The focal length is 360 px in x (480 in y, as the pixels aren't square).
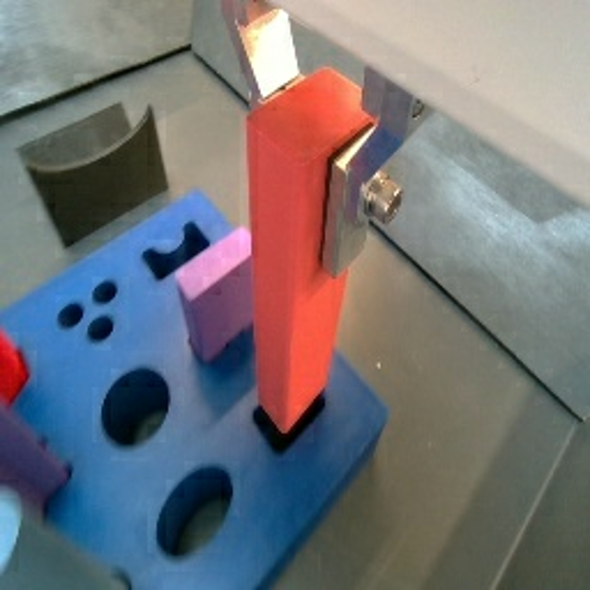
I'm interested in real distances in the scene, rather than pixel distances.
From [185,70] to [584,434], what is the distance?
23.16 inches

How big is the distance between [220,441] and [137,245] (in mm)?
152

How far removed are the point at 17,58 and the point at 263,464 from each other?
20.96 inches

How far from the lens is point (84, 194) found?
0.354 meters

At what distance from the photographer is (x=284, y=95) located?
4.97 inches

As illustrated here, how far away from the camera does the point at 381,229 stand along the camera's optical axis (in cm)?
38.5

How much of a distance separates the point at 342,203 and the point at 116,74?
0.552 m

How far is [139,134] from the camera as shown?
1.196ft

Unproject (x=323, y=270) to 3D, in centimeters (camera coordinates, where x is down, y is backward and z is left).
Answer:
(-0.8, -15.3, -1.5)

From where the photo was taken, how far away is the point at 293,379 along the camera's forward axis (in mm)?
187

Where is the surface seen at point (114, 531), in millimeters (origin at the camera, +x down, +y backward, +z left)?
(96, -195, 95)

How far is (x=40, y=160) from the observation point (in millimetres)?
396

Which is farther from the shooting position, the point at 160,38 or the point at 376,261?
the point at 160,38

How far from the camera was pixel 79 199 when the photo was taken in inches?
13.90

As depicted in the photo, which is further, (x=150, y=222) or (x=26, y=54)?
(x=26, y=54)

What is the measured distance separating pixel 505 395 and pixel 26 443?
33.1cm

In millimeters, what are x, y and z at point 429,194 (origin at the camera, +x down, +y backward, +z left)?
(-77, -360, -142)

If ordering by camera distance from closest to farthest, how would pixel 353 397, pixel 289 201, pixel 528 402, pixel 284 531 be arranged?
pixel 289 201 < pixel 284 531 < pixel 353 397 < pixel 528 402

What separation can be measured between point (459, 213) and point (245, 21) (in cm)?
28.9

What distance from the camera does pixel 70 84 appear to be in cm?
50.3

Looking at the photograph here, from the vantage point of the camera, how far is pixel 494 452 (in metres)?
0.271

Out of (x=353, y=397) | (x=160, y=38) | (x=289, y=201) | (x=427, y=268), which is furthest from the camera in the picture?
(x=160, y=38)

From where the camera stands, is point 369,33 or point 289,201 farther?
point 289,201
